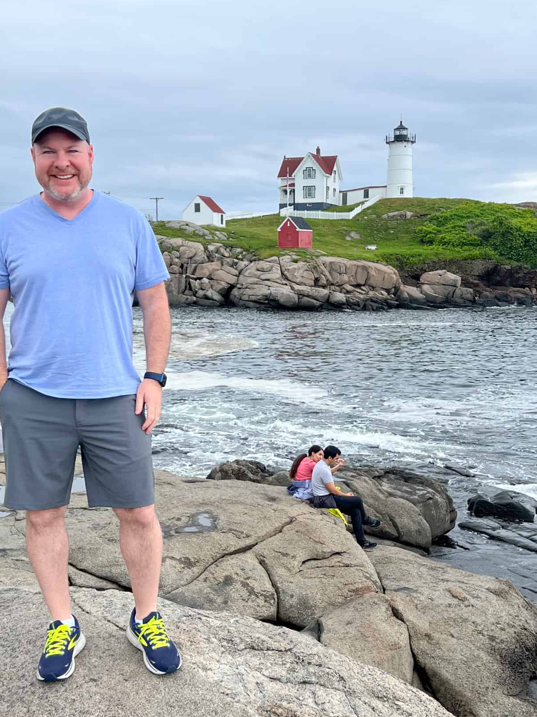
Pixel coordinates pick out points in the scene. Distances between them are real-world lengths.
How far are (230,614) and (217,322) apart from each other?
51934 millimetres

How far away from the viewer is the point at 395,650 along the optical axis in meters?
6.96

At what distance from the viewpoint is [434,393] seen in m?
27.4

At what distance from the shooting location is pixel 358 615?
24.1ft

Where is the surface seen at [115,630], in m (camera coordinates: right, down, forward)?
(-0.98, 1.75, 4.44)

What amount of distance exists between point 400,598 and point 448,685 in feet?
3.69

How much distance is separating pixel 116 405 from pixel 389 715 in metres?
2.41

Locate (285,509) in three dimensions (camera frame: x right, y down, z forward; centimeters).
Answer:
(24, 214, 985)

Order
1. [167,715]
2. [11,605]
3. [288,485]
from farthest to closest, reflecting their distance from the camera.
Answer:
[288,485] > [11,605] > [167,715]

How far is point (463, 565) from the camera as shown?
1193cm

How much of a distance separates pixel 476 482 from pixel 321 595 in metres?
9.38

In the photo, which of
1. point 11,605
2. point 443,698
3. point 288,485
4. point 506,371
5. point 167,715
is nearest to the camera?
point 167,715

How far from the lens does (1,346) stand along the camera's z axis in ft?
13.5

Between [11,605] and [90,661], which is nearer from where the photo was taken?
[90,661]

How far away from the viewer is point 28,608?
4.73 metres

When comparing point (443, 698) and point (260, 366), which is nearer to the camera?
point (443, 698)

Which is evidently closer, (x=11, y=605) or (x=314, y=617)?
(x=11, y=605)

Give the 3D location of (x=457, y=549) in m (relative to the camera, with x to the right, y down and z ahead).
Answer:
(3.43, 3.46, 12.66)

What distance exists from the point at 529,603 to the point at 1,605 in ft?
23.1

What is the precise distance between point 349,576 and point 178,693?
4.85 m

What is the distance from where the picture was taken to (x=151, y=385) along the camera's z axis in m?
4.13

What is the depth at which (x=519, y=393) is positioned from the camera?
2759 cm

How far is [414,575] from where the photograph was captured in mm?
9211
